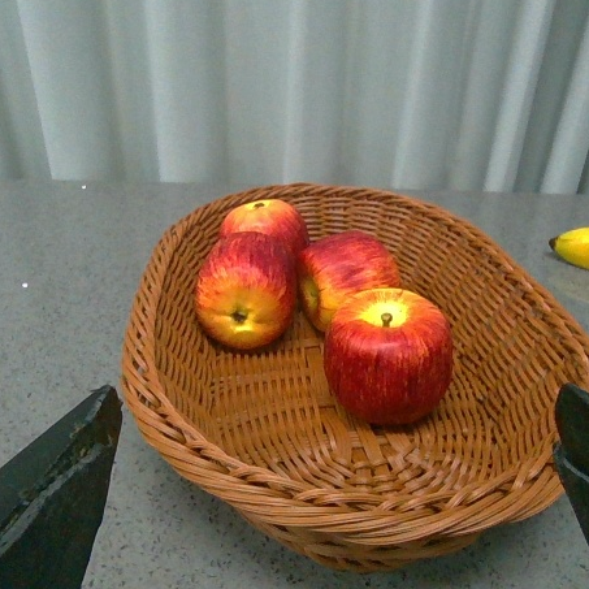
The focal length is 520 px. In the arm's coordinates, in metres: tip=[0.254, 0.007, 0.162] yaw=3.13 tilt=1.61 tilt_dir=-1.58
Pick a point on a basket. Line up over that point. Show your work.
Basket: pixel (354, 494)
Spot straight below the gripper: below the picture
Gap right in the picture ≈ 0.018 m
Gap up in the picture ≈ 0.045 m
Picture right, in the arm's axes = (cos(yaw), sin(yaw)) = (cos(3.13), sin(3.13)) = (-1.000, 0.012)
Picture up, in the arm's axes = (-sin(yaw), cos(yaw)) = (-0.012, -1.000)
Move = gap right × picture right + gap up × picture up = 0.018 × (-1.000, 0.012) + 0.045 × (-0.012, -1.000) = (-0.019, -0.045) m
New position = tip + move = (0.254, 0.007) + (-0.019, -0.045) = (0.235, -0.038) m
Length of the move = √((-0.019)² + (-0.045)²) = 0.049 m
Lined up to begin with (within 0.02 m)? 0.049 ≥ 0.02, so no
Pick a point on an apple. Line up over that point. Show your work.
Apple: pixel (389, 345)
Spot straight below the gripper: below the picture
Gap right in the picture ≈ 0.044 m
Gap up in the picture ≈ 0.124 m
Picture right, in the arm's axes = (cos(yaw), sin(yaw)) = (cos(3.13), sin(3.13)) = (-1.000, 0.012)
Picture up, in the arm's axes = (-sin(yaw), cos(yaw)) = (-0.012, -1.000)
Move = gap right × picture right + gap up × picture up = 0.044 × (-1.000, 0.012) + 0.124 × (-0.012, -1.000) = (-0.045, -0.123) m
New position = tip + move = (0.254, 0.007) + (-0.045, -0.123) = (0.209, -0.116) m
Length of the move = √((-0.045)² + (-0.123)²) = 0.131 m
Lined up to begin with (within 0.02 m)? 0.131 ≥ 0.02, so no
